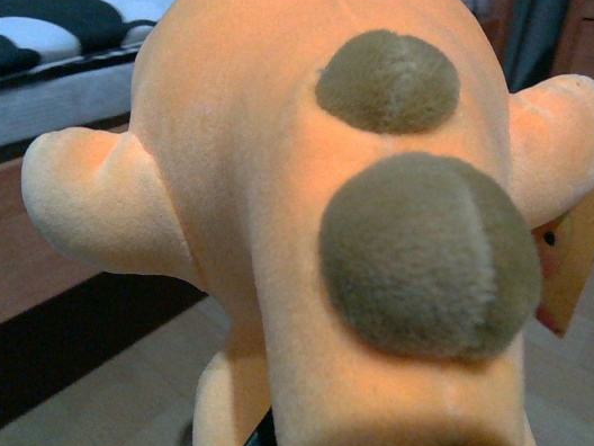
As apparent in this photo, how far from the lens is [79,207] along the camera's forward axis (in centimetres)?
11.4

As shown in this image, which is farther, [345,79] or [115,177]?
[115,177]

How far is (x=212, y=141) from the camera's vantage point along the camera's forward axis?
9.3 cm

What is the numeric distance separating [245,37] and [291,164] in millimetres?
47

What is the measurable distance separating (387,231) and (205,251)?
2.90 inches

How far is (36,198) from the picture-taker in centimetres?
11.8

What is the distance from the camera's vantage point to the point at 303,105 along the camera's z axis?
0.206 ft

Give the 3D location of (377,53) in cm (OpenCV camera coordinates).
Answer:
(1.0, -2.2, 5.7)

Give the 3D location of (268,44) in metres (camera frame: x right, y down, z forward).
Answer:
(-0.006, -0.035, 0.088)

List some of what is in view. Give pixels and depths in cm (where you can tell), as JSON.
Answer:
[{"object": "stubby limb", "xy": [83, 199], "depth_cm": 11.4}, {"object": "tan card tag", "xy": [578, 252]}]

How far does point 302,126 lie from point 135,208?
2.54 inches

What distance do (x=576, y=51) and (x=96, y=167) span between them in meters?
1.63

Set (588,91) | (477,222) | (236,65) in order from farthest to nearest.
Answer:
(588,91), (236,65), (477,222)

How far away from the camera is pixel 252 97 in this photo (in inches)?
3.22

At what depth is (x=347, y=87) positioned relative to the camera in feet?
0.19

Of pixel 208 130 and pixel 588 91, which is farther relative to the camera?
pixel 588 91

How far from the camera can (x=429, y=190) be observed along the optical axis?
0.04m

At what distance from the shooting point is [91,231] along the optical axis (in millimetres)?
115
